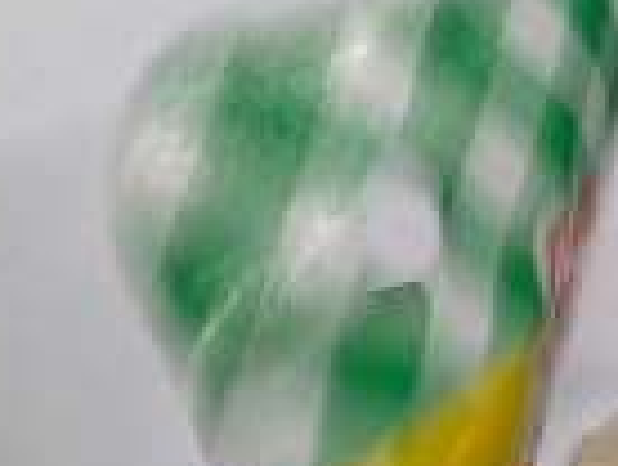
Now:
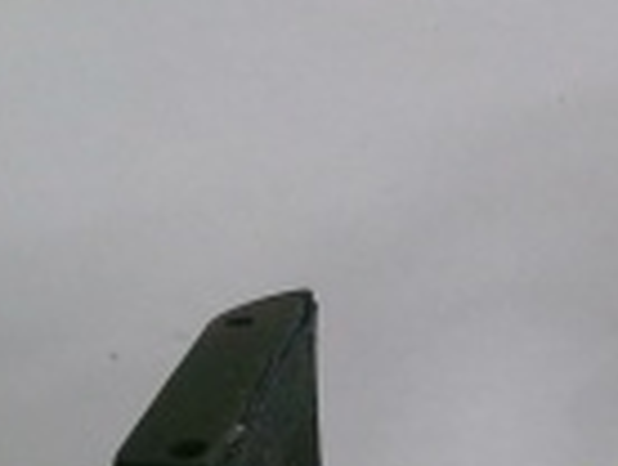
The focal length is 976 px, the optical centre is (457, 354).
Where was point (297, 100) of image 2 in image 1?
[72, 186]
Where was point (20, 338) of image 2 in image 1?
out of view
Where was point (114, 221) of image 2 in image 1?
out of view
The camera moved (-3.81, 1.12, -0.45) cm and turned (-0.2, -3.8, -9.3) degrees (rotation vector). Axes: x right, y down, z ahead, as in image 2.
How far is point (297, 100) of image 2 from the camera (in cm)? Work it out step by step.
In image 1: (72, 186)
Lens distortion: small
With the camera's turn undone = (72, 186) rotated by (0.2, 3.8, 9.3) degrees = (176, 133)
Parallax in x = 176 - 297 = -121 px
Pixels from centre = 176 - 457 = -281 px
Depth = (focal length · move right - pixels from centre · move ahead) / parallax = (976 · (-3.81) - (-281) · (-0.45)) / (-121) = (-3718.56 - 126.45) / (-121) = -3845.01 / (-121) = 31.8 cm
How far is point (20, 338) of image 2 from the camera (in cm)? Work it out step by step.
In image 1: out of view, so can't triangulate
Depth by eye ≈ 22.9 cm
